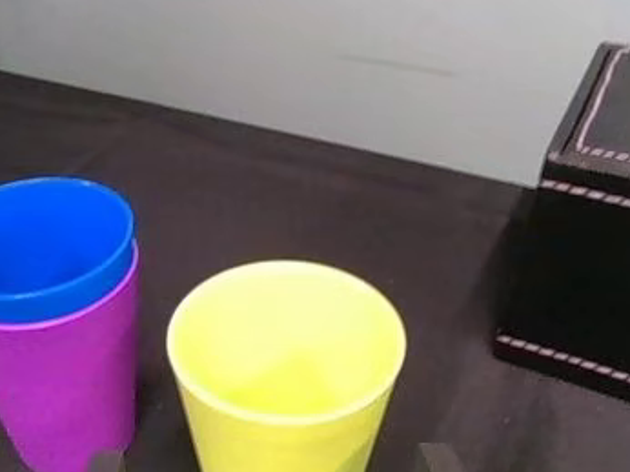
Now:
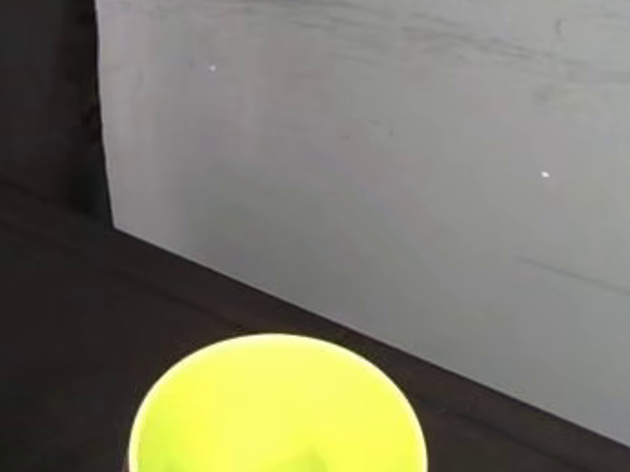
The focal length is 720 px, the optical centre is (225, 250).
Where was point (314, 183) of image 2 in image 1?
[143, 12]
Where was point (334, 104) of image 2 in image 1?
out of view
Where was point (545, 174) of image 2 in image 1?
out of view
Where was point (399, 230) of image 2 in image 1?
[230, 47]
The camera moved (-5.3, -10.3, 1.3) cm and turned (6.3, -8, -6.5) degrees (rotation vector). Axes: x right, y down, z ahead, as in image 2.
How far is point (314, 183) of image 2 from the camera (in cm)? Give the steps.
Same point in image 1: (143, 12)
Lens distortion: small
Corrected for the turn = (143, 12) rotated by (-6.3, 8, 6.5) degrees = (267, 96)
Parallax in y = 96 - 183 = -87 px
Pixels from centre = 96 - 250 = -154 px
Depth = (focal length * move down - pixels from centre * move ahead) / parallax = (720 * (-10.3) - (-154) * 1.3) / (-87) = (-7416 - (-200.2)) / (-87) = -7215.8 / (-87) = 82.9 cm
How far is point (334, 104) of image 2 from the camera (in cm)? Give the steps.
Same point in image 1: out of view, so can't triangulate
Estimated depth: about 75.8 cm
